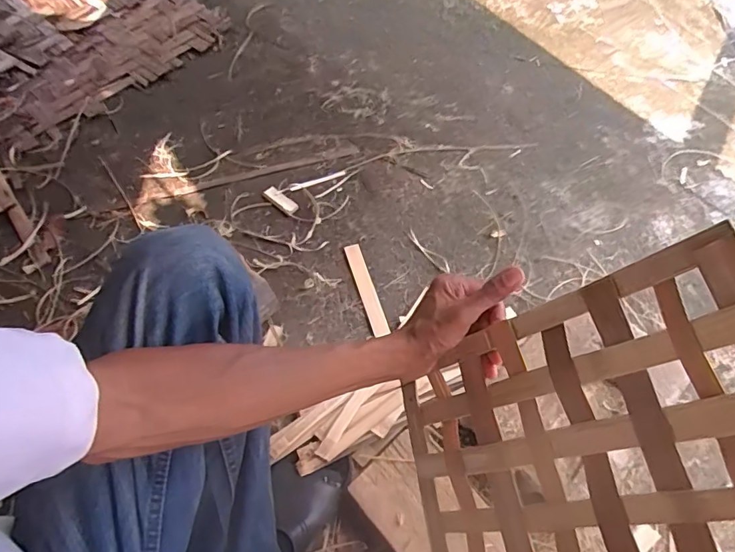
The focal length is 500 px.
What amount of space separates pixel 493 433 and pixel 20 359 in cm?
37.7

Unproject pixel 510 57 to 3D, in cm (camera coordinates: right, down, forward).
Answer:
(34.4, -52.4, 121.5)

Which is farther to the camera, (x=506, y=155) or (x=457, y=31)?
(x=457, y=31)

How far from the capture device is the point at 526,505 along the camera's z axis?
1.401ft

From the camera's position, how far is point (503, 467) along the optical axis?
45.2 centimetres

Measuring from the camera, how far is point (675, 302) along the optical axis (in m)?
0.35

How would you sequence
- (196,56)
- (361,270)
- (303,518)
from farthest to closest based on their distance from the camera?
(196,56) > (361,270) > (303,518)

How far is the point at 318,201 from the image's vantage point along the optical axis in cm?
98.4

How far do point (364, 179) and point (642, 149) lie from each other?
59.8cm

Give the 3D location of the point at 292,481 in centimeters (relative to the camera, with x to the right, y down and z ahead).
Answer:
(-10.0, 27.4, 66.8)

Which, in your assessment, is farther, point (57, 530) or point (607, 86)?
point (607, 86)

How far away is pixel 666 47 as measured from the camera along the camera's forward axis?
1.26 meters

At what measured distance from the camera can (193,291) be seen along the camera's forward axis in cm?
40.3

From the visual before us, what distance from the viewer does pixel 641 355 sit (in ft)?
1.20

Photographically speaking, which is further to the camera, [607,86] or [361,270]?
[607,86]

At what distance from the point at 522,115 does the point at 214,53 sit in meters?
0.73

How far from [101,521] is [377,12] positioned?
1.28m

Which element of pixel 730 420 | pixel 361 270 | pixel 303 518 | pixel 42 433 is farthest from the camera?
pixel 361 270

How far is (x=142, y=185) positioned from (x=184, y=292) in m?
0.67

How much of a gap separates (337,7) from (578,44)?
62.0 cm

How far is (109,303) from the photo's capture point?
0.40 m

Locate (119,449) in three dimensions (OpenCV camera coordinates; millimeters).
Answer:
(-173, 121, 348)

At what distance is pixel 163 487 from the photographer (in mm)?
406
